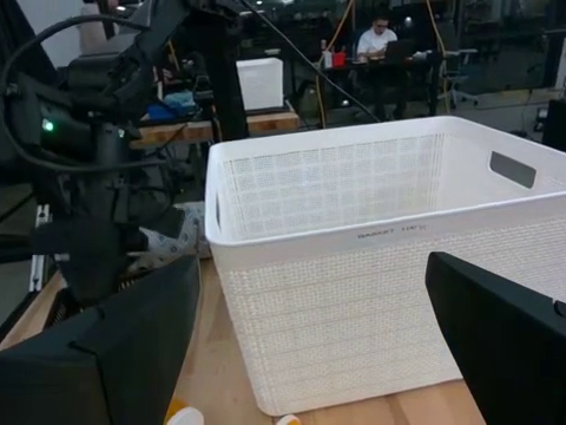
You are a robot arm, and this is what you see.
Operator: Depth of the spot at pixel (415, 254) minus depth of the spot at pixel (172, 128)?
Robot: -138cm
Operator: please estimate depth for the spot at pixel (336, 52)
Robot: 403cm
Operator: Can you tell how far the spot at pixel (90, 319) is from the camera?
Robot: 7cm
